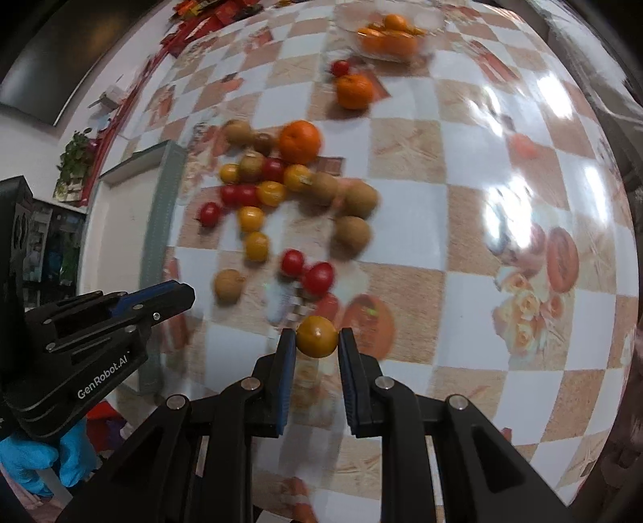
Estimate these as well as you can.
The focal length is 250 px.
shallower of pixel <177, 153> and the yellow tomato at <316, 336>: yellow tomato at <316, 336>
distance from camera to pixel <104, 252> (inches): 11.1
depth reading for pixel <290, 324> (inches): 7.3
